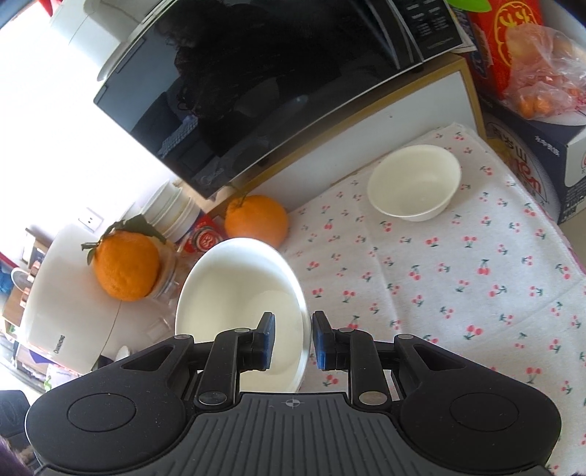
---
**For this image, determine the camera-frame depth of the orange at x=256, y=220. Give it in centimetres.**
38.5 cm

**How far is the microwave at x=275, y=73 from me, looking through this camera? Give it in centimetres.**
27.8 cm

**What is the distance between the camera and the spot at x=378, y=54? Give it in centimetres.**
26.0 cm

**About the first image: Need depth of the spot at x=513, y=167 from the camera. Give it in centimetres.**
47.4 cm

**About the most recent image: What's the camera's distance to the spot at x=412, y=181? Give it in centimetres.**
32.9 cm

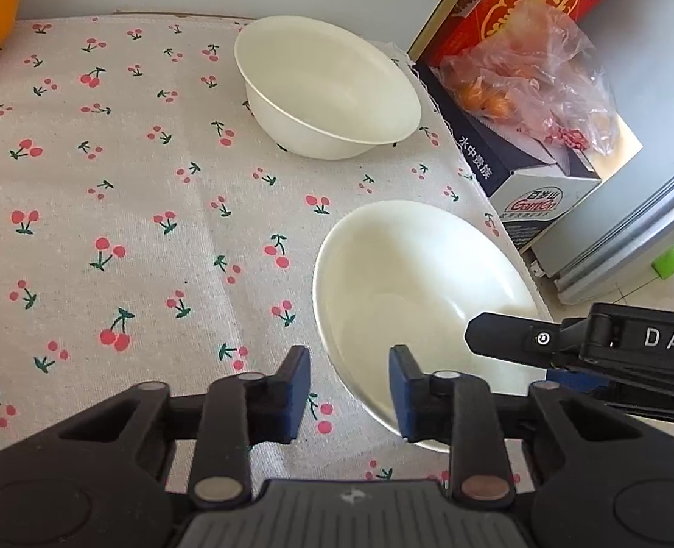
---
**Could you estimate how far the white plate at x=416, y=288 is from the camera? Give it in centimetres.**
20.4 cm

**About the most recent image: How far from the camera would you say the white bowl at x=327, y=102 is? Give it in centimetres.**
29.1 cm

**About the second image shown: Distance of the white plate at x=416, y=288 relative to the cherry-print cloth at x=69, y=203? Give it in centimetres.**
16.5 cm

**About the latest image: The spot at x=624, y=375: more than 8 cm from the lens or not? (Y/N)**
Y

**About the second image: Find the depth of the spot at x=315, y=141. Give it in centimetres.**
22.4 cm

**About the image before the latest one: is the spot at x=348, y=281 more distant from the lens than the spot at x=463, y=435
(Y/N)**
Y

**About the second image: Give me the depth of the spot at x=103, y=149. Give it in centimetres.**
20.3 cm

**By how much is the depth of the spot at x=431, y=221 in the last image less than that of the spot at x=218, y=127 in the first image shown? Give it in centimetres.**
12.0 cm

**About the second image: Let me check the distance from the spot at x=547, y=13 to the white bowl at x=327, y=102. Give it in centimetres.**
40.9 cm

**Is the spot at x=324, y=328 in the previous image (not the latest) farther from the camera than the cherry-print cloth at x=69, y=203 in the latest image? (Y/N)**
N

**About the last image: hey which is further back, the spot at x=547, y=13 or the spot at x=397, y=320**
the spot at x=547, y=13

